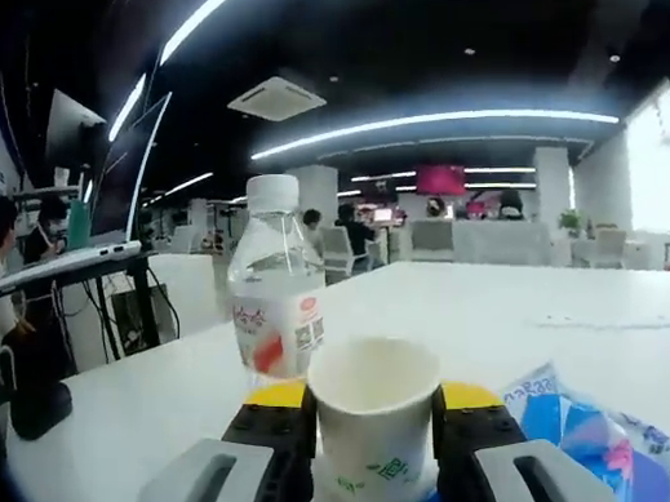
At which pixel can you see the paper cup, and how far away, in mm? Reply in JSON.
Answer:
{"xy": [371, 425], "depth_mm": 79}

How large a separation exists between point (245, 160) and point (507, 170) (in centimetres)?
536.4

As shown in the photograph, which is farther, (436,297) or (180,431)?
(436,297)

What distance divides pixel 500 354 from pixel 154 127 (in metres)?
0.578

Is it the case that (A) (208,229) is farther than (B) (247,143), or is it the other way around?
(A) (208,229)

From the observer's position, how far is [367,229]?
10.655 ft

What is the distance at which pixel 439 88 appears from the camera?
288.2 cm

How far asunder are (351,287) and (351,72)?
2983mm

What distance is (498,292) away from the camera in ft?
1.669

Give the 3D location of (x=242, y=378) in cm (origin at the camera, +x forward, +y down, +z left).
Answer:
(25.4, 13.1, 10.1)

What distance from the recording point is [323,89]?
3.073 m

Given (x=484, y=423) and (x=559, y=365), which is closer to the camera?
(x=484, y=423)

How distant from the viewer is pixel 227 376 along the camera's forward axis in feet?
0.844

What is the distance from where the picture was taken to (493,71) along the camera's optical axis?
7.458 feet

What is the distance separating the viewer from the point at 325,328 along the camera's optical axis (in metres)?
0.393

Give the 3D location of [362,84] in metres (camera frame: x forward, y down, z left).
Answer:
(2.966, -2.083, -0.271)

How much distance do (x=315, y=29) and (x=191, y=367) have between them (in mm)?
2723

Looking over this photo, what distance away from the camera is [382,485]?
8.0 centimetres
